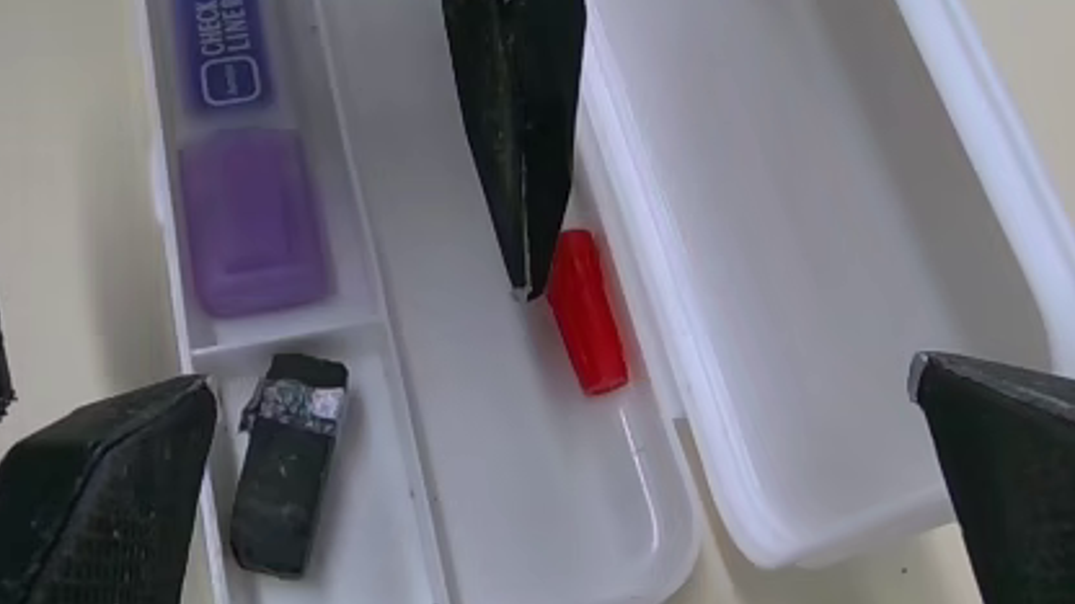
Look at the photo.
Prompt: If the purple marker @ <259, 256> and the red marker @ <580, 305> traded places, would the purple marker @ <259, 256> end up to the right or left of the red marker @ <580, 305>?
Response: right

Prompt: Does the purple marker @ <259, 256> appear somewhere other than left of the photo's centre?
Response: no

